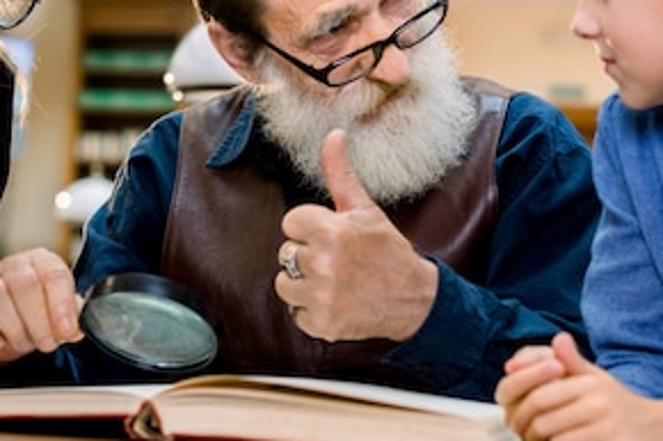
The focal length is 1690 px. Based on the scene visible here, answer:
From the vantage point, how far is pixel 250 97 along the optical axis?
2.13 m

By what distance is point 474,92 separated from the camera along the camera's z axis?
81.5 inches

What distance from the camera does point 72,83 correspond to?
12.7m

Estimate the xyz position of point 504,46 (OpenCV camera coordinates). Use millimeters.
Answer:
(1209, -1216, 11776)

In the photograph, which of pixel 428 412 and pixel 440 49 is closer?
pixel 428 412

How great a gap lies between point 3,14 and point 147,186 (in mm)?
311

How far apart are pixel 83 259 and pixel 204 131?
0.22m

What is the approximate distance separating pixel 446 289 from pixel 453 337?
2.0 inches

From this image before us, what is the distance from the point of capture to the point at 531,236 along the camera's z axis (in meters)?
1.91

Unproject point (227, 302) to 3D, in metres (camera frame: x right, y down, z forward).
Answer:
(-0.12, 0.10, 1.98)

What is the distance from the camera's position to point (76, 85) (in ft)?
41.6

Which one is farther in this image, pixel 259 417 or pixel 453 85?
pixel 453 85

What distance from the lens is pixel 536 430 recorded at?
1.22 m

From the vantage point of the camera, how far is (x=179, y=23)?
12313 millimetres

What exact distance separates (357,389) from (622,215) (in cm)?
35

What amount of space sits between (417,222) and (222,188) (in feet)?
0.81

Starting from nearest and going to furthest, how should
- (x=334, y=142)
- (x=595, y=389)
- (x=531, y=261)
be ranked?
1. (x=595, y=389)
2. (x=334, y=142)
3. (x=531, y=261)

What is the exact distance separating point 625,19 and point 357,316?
1.21 feet

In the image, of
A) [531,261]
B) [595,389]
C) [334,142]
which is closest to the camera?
[595,389]

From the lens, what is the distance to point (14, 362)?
1.71m

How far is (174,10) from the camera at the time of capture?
40.5 feet

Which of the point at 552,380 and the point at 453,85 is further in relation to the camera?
the point at 453,85

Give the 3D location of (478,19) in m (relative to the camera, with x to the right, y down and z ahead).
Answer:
(1.04, -1.42, 11.85)
